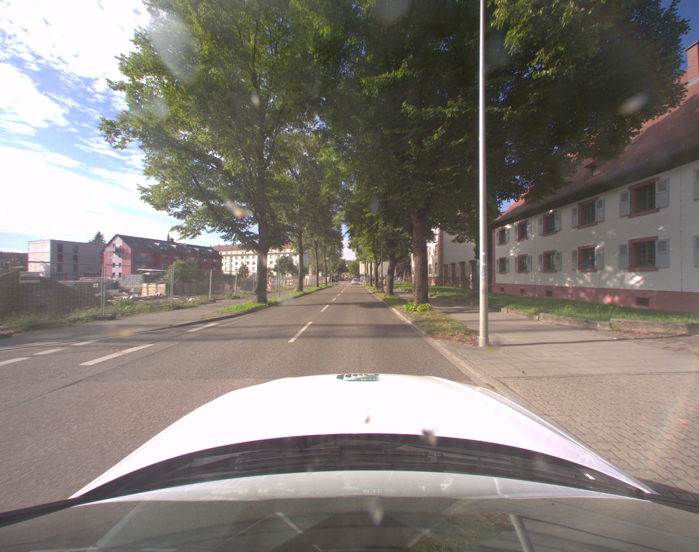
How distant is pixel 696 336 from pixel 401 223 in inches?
650

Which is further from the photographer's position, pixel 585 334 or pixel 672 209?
pixel 672 209

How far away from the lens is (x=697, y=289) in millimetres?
11541

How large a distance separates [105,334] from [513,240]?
28618mm

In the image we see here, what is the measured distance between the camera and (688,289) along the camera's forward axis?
11879mm

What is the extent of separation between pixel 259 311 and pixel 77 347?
7.16 metres

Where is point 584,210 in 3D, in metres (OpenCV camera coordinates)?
(15.30, -4.17, 17.40)

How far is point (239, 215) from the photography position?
15433 millimetres

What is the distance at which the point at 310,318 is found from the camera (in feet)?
34.0

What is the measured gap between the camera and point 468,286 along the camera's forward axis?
34.7m

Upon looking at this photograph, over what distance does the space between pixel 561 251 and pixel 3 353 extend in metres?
26.5

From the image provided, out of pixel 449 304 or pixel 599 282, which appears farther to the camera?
pixel 599 282

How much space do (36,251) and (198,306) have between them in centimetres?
10858

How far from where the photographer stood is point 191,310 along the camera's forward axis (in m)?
12.8

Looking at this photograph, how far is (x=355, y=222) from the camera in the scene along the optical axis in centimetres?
2663

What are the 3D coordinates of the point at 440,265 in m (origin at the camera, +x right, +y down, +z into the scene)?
(15.12, -1.55, 45.86)

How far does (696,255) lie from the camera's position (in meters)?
11.5

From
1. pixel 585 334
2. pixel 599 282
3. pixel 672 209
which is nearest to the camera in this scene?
pixel 585 334

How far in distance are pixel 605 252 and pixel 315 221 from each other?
806 inches

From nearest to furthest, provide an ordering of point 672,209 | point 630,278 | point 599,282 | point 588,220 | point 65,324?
1. point 65,324
2. point 672,209
3. point 630,278
4. point 599,282
5. point 588,220

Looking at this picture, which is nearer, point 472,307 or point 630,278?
point 472,307

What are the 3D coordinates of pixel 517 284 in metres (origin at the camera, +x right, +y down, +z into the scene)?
(15.10, 0.95, 24.22)

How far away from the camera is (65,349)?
5849 millimetres
